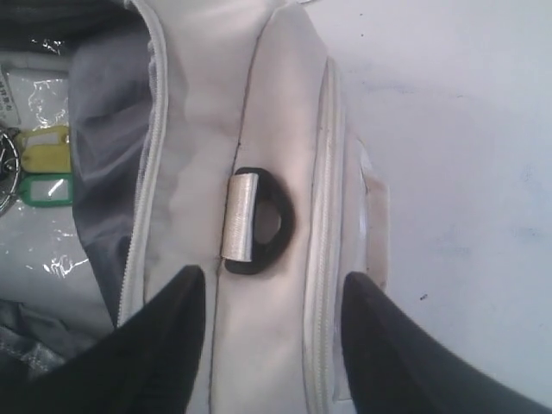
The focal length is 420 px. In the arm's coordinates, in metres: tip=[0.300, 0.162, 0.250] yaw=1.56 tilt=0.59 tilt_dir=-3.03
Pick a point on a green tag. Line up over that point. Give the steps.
Green tag: at (49, 190)
Going straight down, the gripper lands at: (281, 296)
Offset right in the picture ~ -0.175 m
Offset up in the picture ~ 0.070 m
Picture right, in the arm's axes = (cos(yaw), sin(yaw)) = (cos(1.56), sin(1.56)) = (0.011, 1.000)
Picture up, in the arm's axes = (-sin(yaw), cos(yaw)) = (-1.000, 0.011)
Move = offset right * picture right + offset up * picture up = -0.175 * (0.011, 1.000) + 0.070 * (-1.000, 0.011) = (-0.072, -0.174) m
Goal = tip + move = (0.300, 0.162) + (-0.072, -0.174) = (0.228, -0.012) m
Distance to move = sqrt((-0.072)**2 + (-0.174)**2) = 0.188 m
Lined up already (within 0.02 m)? 0.188 >= 0.02, so no
